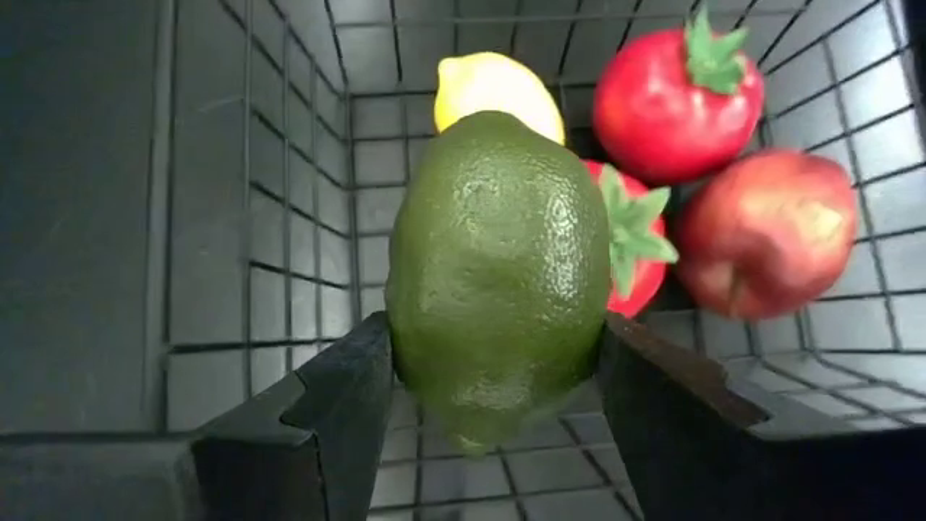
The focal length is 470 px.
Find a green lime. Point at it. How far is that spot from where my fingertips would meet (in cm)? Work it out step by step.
Where the fingertips would meet: at (507, 337), depth: about 10.9 cm
Green lime: at (498, 275), depth: about 9.3 cm
Forward = object depth - fingertip depth = 9.3 - 10.9 = -1.6 cm
Right of the fingertips: about -0.3 cm
Down from the fingertips: about -1.5 cm
Distance = sqrt(forward^2 + right^2 + down^2) = sqrt((-1.6)^2 + (-0.3)^2 + (-1.5)^2) = 2.2 cm
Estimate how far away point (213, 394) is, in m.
0.22
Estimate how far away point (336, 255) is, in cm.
23.3
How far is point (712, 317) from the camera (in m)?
0.24
